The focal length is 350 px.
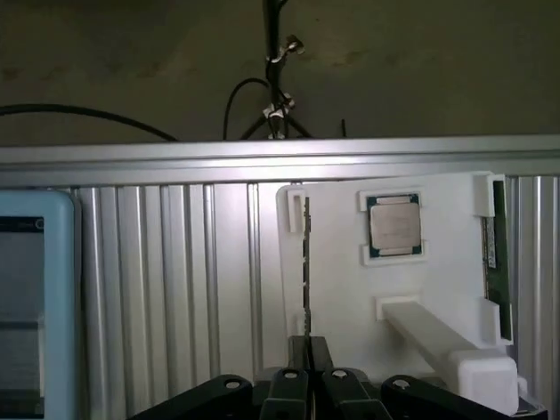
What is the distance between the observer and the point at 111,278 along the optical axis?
1.033 ft

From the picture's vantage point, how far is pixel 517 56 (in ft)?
3.928

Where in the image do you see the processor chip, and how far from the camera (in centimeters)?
(393,225), 29.7 centimeters

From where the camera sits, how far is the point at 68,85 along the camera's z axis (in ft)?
3.856

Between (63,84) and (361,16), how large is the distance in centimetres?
103.4

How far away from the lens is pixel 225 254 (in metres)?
0.317

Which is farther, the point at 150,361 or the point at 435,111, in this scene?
the point at 435,111

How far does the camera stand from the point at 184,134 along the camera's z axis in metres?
1.170

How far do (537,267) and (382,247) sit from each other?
0.510 feet

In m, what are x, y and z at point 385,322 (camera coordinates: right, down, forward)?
(0.094, 0.101, 0.311)

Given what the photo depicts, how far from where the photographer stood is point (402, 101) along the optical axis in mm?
1180

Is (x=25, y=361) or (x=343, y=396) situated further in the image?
(x=25, y=361)

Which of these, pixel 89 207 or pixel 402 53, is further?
pixel 402 53

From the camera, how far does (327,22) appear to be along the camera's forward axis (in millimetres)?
1188

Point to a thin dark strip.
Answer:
(306,265)

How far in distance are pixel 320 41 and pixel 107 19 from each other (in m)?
0.723

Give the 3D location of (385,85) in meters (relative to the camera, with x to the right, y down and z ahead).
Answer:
(0.355, -0.419, 1.183)

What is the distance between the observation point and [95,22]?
118.3 centimetres

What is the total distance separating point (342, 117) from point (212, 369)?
100.8 centimetres

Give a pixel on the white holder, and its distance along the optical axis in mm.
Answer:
[340,292], 311 mm
